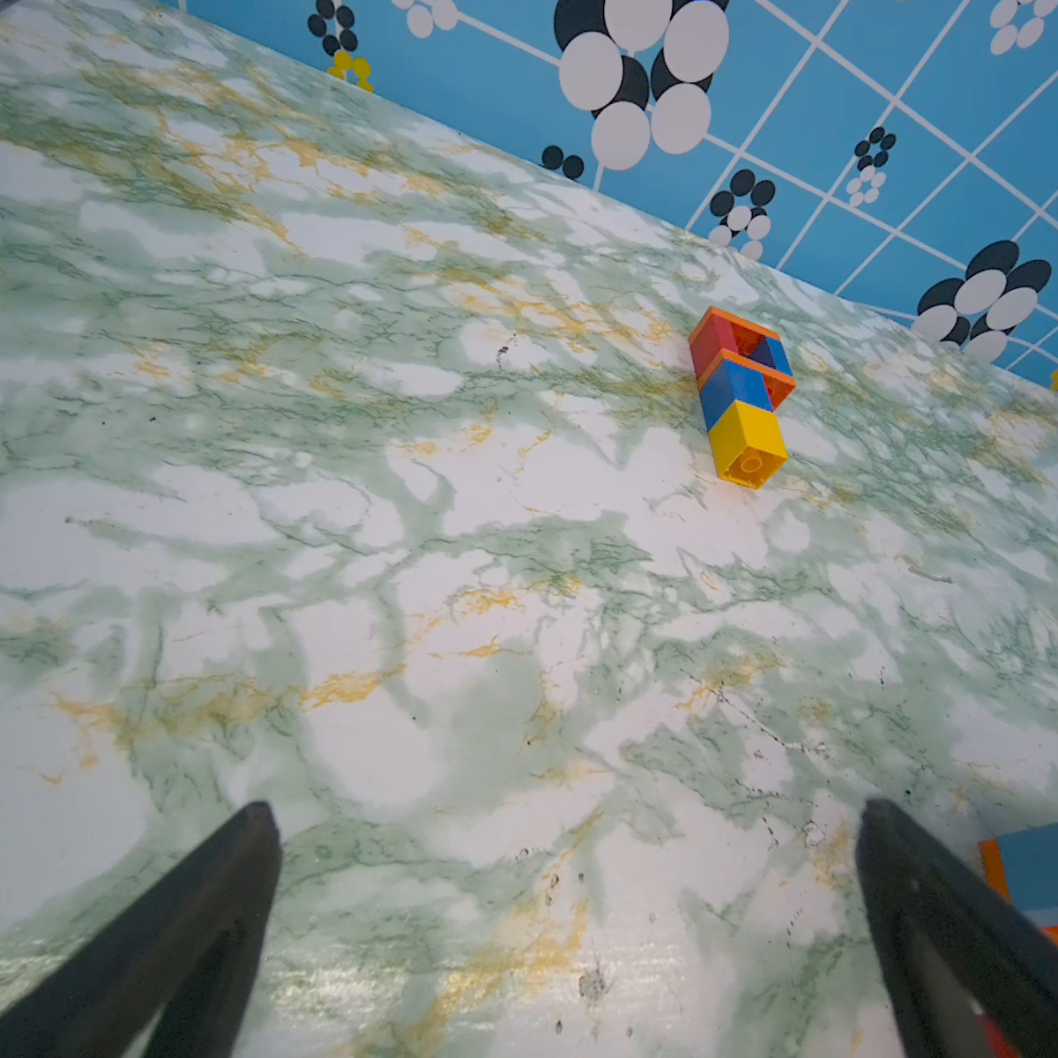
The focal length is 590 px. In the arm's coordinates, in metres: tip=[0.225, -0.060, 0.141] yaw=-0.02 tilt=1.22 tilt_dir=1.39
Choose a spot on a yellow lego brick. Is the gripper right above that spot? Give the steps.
Yellow lego brick: pixel (748, 446)
Spot straight below the gripper: (386, 938)
Offset right in the picture ≈ 0.171 m
Offset up in the picture ≈ 0.238 m
Picture right, in the arm's axes = (cos(yaw), sin(yaw)) = (cos(-0.02), sin(-0.02)) = (1.000, -0.020)
Picture up, in the arm's axes = (-sin(yaw), cos(yaw)) = (0.020, 1.000)
Move = offset right · picture right + offset up · picture up = 0.171 · (1.000, -0.020) + 0.238 · (0.020, 1.000) = (0.176, 0.235) m
Target = tip + move = (0.225, -0.060) + (0.176, 0.235) = (0.401, 0.175) m
Length of the move = √(0.176² + 0.235²) = 0.294 m
Lined up (within 0.02 m)? 0.294 ≥ 0.02, so no
